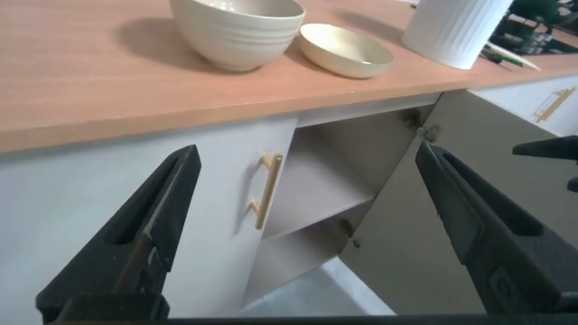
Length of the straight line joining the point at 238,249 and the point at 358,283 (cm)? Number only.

67.5

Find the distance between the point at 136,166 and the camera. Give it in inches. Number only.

10.0

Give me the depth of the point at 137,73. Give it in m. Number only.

0.249

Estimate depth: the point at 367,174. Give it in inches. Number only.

31.3

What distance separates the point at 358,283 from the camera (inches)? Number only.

40.3

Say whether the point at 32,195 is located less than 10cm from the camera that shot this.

Nope

